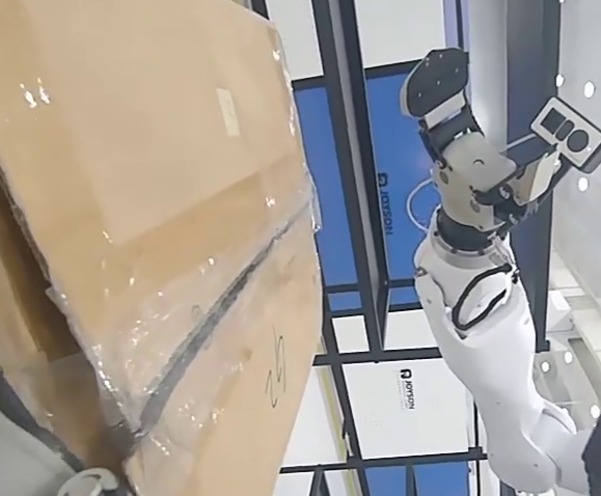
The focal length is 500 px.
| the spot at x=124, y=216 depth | 14.7 centimeters. |
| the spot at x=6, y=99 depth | 11.3 centimeters. |
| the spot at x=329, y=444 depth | 329.4 centimeters. |
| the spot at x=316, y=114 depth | 298.1 centimeters. |
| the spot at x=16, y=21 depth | 12.0 centimeters. |
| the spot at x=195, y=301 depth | 18.1 centimeters. |
